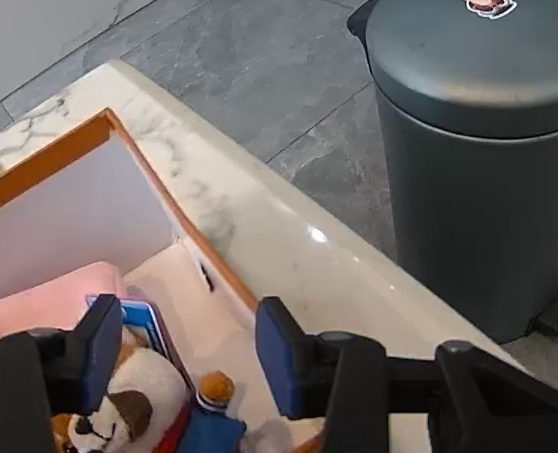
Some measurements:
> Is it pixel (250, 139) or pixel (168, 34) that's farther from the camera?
Pixel (168, 34).
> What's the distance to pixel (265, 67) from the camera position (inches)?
47.7 inches.
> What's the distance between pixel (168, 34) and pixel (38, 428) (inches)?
58.5 inches.
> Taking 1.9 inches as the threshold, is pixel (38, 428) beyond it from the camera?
Yes.
